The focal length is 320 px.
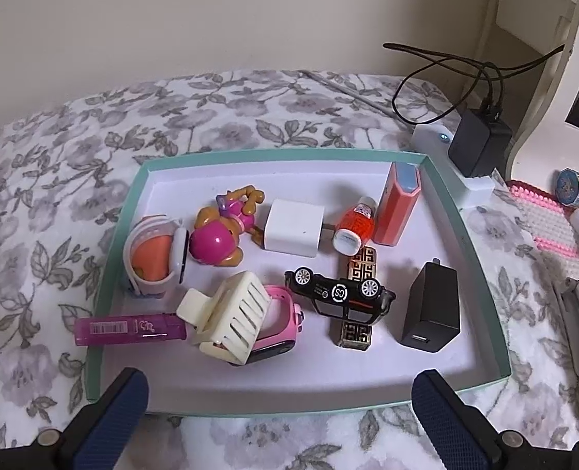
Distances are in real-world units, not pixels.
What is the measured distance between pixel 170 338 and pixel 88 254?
0.137 m

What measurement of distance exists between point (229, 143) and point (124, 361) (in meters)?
0.259

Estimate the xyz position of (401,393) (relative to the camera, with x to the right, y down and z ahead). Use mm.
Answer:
(80, 107, 191)

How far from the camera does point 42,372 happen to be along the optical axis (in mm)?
186

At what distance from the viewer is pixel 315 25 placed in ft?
1.495

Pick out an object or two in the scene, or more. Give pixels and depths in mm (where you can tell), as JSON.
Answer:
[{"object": "gold-patterned bar", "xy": [356, 326]}, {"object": "pink watch", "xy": [279, 320], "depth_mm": 222}]

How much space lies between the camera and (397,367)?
0.202 meters

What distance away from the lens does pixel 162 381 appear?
0.191 meters

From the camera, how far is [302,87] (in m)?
0.455

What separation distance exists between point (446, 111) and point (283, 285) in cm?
41.0

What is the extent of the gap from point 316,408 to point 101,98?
591mm

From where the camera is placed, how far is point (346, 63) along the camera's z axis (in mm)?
509

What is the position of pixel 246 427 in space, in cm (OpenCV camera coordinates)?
(-2.7, 12.3, 17.6)

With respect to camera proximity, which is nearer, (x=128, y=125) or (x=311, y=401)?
(x=311, y=401)

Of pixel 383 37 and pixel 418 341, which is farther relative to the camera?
pixel 383 37

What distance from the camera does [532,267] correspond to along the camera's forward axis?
0.864 ft

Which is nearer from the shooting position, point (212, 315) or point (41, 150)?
point (212, 315)

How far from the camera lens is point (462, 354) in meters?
0.207
